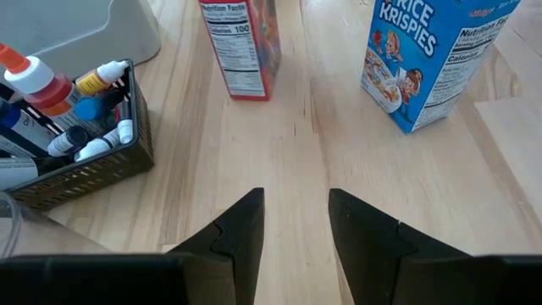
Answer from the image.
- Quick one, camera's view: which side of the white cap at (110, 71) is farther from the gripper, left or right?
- Left
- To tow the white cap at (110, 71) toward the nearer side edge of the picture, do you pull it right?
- No
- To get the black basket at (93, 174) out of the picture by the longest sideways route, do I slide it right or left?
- Right
